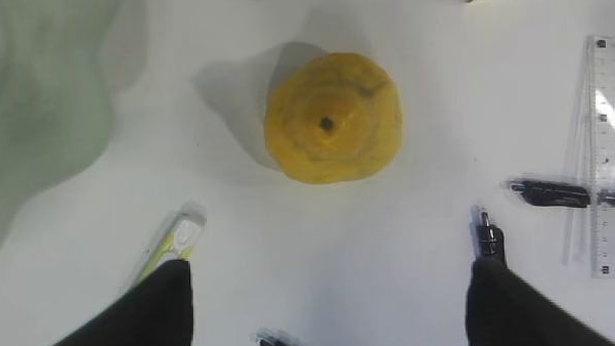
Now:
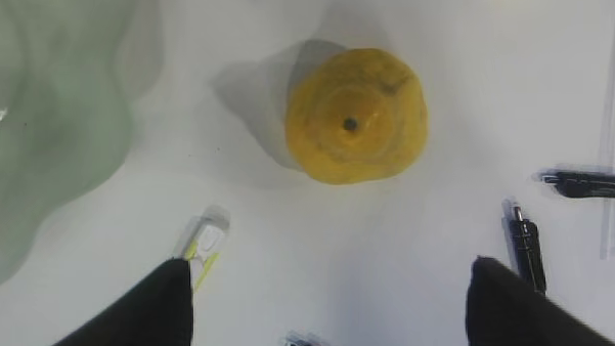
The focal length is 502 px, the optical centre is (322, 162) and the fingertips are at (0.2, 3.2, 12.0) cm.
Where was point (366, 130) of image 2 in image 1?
[342, 130]
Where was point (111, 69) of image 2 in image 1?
[95, 62]
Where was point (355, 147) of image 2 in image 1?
[331, 147]
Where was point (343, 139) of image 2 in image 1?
[319, 139]
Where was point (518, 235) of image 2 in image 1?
[484, 240]
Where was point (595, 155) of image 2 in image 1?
[560, 165]
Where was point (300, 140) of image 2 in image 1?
[278, 139]
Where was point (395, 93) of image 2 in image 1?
[372, 97]
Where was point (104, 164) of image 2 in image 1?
[83, 155]
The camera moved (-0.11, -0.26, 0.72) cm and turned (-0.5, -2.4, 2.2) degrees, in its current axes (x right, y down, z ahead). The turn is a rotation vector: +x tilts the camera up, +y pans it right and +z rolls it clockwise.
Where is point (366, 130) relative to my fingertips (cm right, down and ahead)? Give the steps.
Same point in image 1: (342, 130)
Lens distortion: small
Corrected for the turn = (342, 130) rotated by (0.5, 2.4, -2.2) degrees = (362, 124)
Parallax in y = 124 − 130 = -6 px, too small to triangulate
Estimated depth ≈ 20.4 cm
Right of the camera = (x − centre x) × depth ÷ focal length = (366 − 322) × 20.4 ÷ 502 = 1.8 cm
Down from the camera = (y − centre y) × depth ÷ focal length = (130 − 162) × 20.4 ÷ 502 = -1.3 cm
Offset = (right, down, depth) − fingertips = (1.8, -1.3, 20.4) − (0.2, 3.2, 12.0) = (1.6, -4.5, 8.4) cm
If I closed now, would that point be between the fingertips? no
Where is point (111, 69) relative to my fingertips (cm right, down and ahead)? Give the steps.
Same point in image 1: (95, 62)
Lens distortion: small
Corrected for the turn = (95, 62) rotated by (0.5, 2.4, -2.2) degrees = (116, 68)
Parallax in x = 116 − 111 = 5 px, too small to triangulate
Estimated depth ≈ 26.1 cm
Right of the camera = (x − centre x) × depth ÷ focal length = (111 − 322) × 26.1 ÷ 502 = -11.0 cm
Down from the camera = (y − centre y) × depth ÷ focal length = (69 − 162) × 26.1 ÷ 502 = -4.8 cm
Offset = (right, down, depth) − fingertips = (-11.0, -4.8, 26.1) − (0.2, 3.2, 12.0) = (-11.2, -8.0, 14.1) cm
If I closed now, would that point be between the fingertips? no
